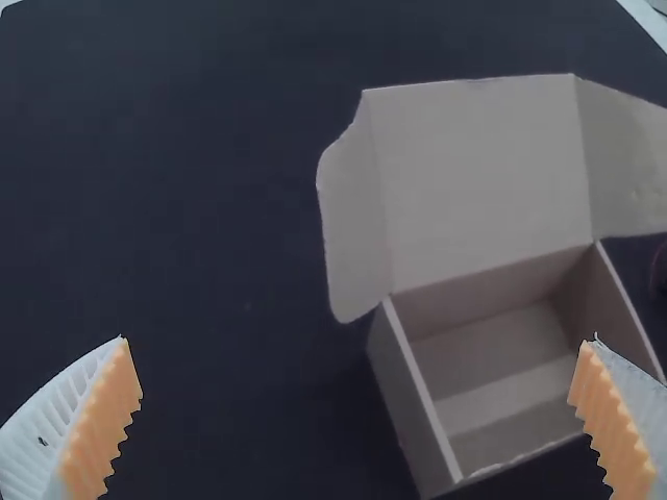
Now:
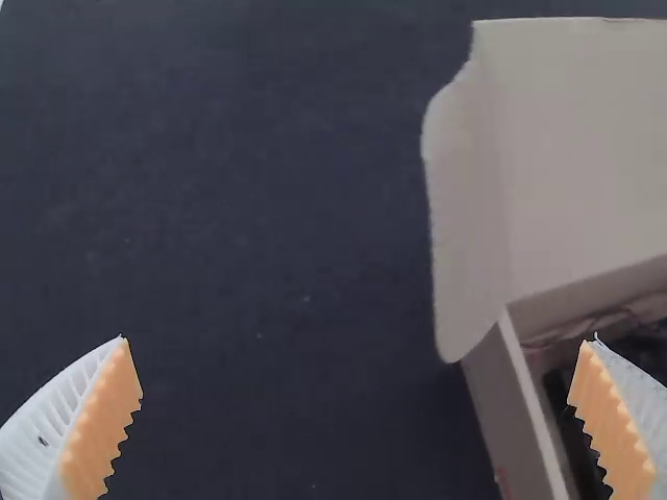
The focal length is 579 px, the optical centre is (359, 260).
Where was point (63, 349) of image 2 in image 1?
[53, 347]
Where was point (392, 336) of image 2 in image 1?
[313, 334]
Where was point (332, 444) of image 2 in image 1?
[268, 416]
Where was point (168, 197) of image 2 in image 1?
[137, 228]
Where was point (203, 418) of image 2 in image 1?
[167, 397]
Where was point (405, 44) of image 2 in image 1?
[328, 104]
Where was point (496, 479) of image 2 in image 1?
[400, 444]
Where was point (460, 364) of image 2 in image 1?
[365, 350]
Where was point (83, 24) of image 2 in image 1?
[61, 80]
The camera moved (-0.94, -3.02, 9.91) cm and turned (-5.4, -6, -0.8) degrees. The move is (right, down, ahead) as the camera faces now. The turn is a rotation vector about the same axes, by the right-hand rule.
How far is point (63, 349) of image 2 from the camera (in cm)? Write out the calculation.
Same point in image 1: (53, 347)
Lens distortion: too large to triangulate
Depth by eye: about 32.9 cm
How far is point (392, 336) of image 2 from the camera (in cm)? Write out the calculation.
Same point in image 1: (313, 334)
Lens distortion: small
Corrected for the turn = (313, 334) rotated by (5.4, 6, 0.8) degrees = (373, 279)
Disparity in y = 279 - 336 = -57 px
Pixels from centre = 279 - 260 = 19 px
Depth = (focal length * move down - pixels from centre * move ahead) / disparity = (579 * (-3.02) - 19 * 9.91) / (-57) = (-1748.58 - 188.29) / (-57) = -1936.87 / (-57) = 34.0 cm
